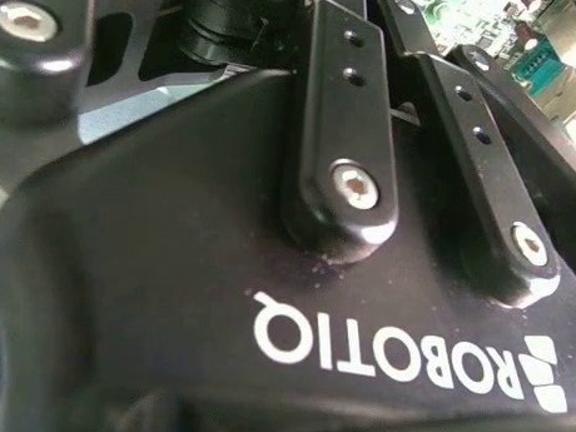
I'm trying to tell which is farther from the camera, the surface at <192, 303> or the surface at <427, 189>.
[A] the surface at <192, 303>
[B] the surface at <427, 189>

[B] the surface at <427, 189>

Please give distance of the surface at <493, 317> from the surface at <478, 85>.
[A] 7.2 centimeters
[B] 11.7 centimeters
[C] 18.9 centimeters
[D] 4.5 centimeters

[A] 7.2 centimeters

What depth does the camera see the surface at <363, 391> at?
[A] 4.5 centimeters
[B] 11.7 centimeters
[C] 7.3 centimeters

[C] 7.3 centimeters

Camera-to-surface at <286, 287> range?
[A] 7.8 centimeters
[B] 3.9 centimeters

[A] 7.8 centimeters

